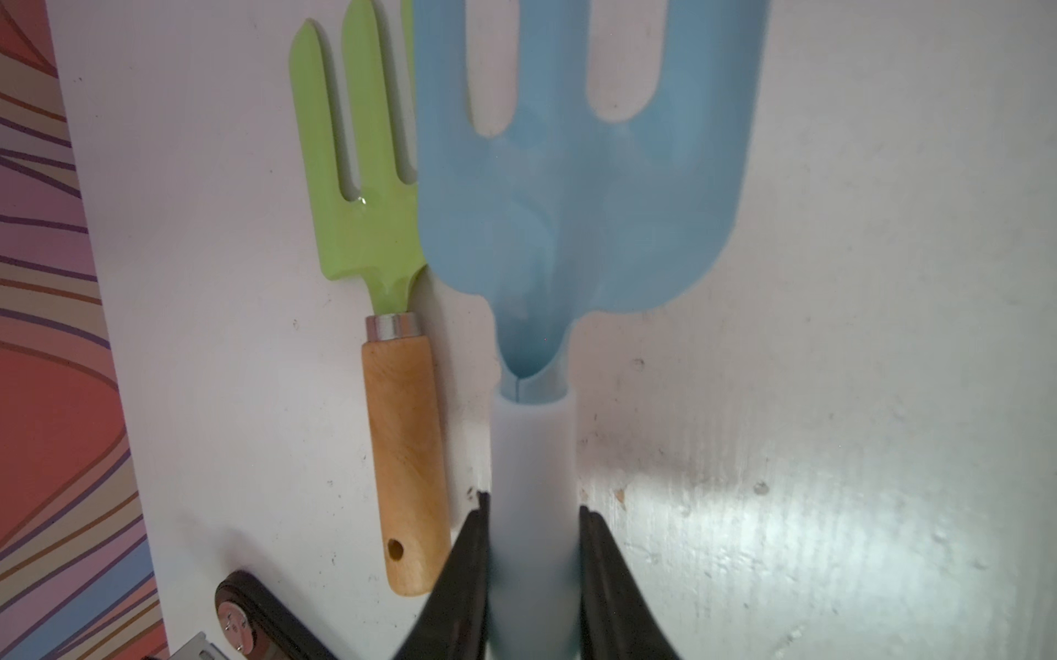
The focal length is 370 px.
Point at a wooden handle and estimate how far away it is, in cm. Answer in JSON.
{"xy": [398, 361], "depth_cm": 12.1}
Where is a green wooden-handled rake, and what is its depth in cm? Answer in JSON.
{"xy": [365, 227], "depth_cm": 13.4}
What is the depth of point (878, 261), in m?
0.09
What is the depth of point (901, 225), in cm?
8.4
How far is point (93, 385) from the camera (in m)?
0.24
